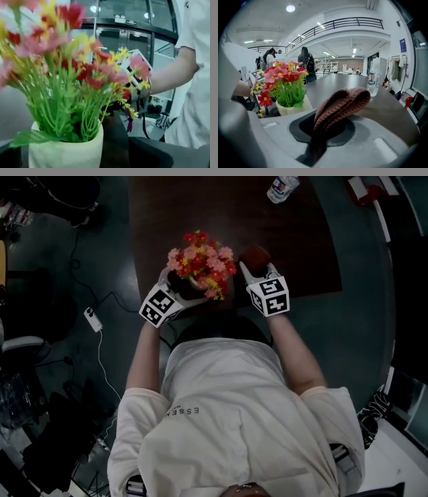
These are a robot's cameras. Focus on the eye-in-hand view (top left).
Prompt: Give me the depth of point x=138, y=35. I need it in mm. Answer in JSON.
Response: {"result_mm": 2582}

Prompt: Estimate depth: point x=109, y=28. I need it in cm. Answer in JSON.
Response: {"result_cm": 260.5}

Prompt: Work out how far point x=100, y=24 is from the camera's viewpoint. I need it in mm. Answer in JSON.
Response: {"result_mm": 2565}

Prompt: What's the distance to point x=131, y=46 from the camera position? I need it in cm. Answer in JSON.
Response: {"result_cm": 263.0}

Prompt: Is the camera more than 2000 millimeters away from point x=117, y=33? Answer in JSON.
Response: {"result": true}

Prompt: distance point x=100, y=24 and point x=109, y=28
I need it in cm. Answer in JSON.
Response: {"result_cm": 30.3}

